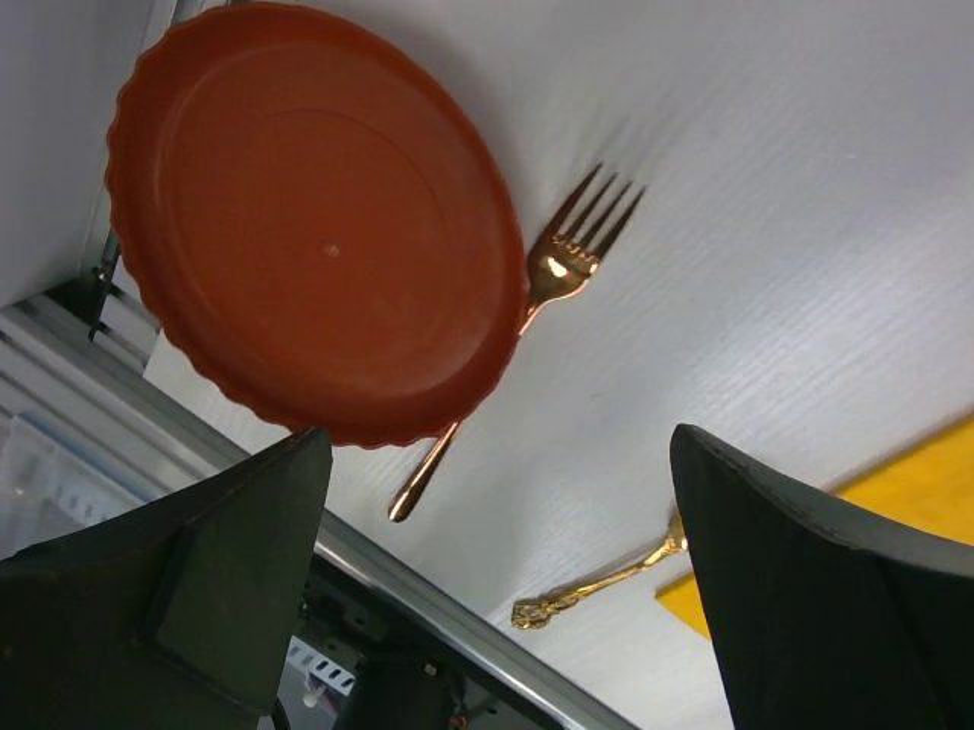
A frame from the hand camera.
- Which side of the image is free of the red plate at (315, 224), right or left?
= right
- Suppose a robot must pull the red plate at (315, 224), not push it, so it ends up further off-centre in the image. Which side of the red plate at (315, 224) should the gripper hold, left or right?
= left
